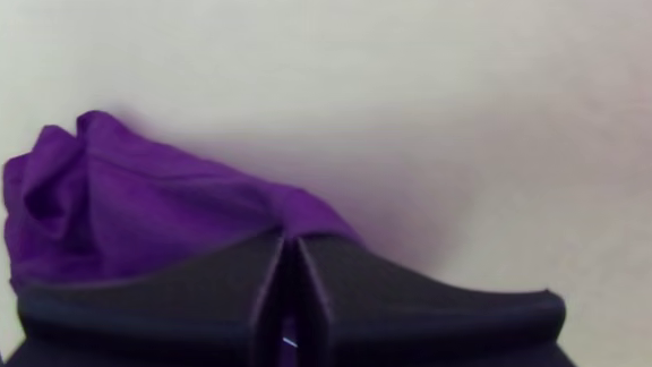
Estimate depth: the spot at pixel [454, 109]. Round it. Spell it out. thirteen centimetres
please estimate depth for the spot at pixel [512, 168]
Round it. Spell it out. thirteen centimetres
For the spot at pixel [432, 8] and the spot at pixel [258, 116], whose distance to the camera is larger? the spot at pixel [258, 116]
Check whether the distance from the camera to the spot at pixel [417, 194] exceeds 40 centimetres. no
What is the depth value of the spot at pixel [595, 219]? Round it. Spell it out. twelve centimetres
